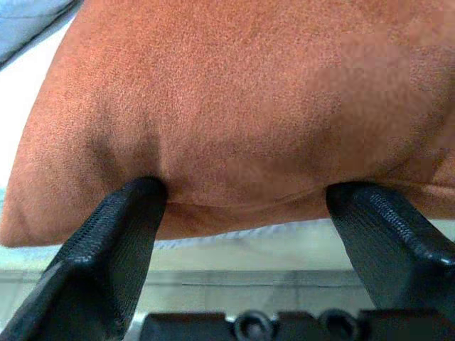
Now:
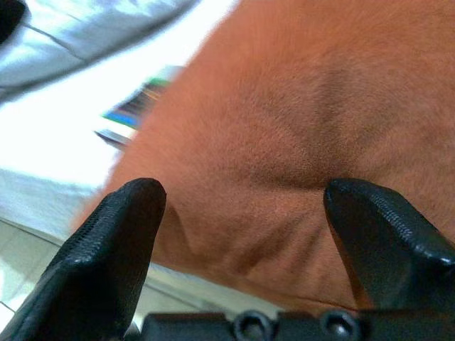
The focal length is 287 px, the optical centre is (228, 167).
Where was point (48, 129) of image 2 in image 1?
out of view
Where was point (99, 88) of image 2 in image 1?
[32, 92]
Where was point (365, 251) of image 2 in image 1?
on the gripper
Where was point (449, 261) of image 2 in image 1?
on the gripper
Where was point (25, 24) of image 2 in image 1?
out of view
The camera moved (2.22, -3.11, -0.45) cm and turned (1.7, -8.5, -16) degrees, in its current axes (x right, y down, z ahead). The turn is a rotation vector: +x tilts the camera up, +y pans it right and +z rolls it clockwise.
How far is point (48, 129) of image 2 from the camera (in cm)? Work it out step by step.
In image 1: out of view, so can't triangulate
Depth by eye ≈ 39.5 cm
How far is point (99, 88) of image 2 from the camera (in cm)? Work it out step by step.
In image 1: (32, 92)
Lens distortion: small
With the camera's turn undone = (32, 92) rotated by (-1.7, 8.5, 16) degrees = (114, 65)
Parallax in y = 65 - 88 = -23 px
Pixels from centre = 65 - 167 = -102 px
Depth = (focal length · move down - pixels from centre · move ahead) / parallax = (287 · (-3.11) - (-102) · (-0.45)) / (-23) = (-892.57 - 45.9) / (-23) = -938.47 / (-23) = 40.8 cm
